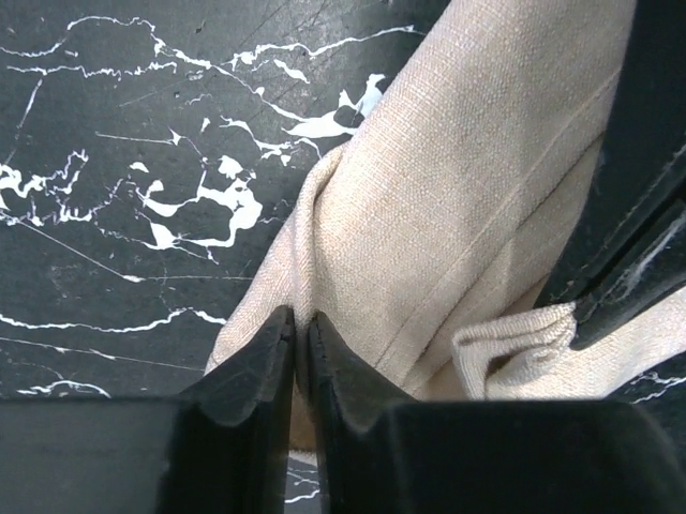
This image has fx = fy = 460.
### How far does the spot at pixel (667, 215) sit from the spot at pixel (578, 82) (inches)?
2.5 inches

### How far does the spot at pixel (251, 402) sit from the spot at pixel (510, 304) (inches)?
4.0 inches

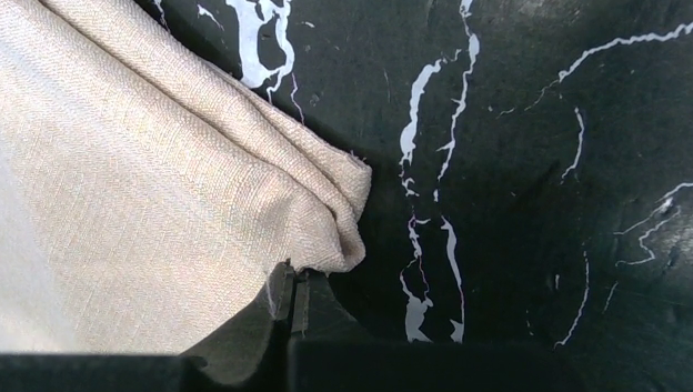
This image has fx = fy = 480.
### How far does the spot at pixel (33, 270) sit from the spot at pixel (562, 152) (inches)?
9.4 inches

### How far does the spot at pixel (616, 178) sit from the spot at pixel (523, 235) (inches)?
1.0 inches

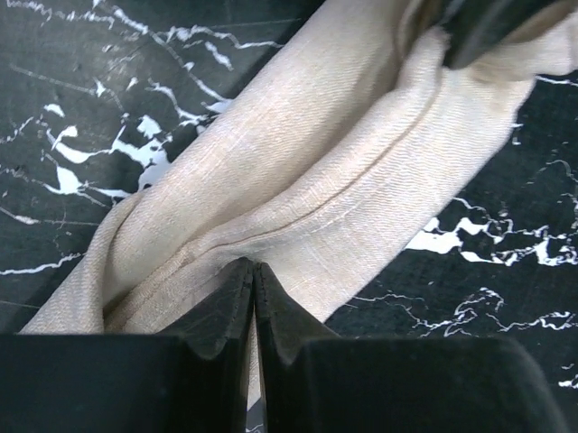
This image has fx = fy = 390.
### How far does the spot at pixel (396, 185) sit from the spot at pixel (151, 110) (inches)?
3.6 inches

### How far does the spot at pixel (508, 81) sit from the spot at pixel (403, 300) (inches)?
4.1 inches

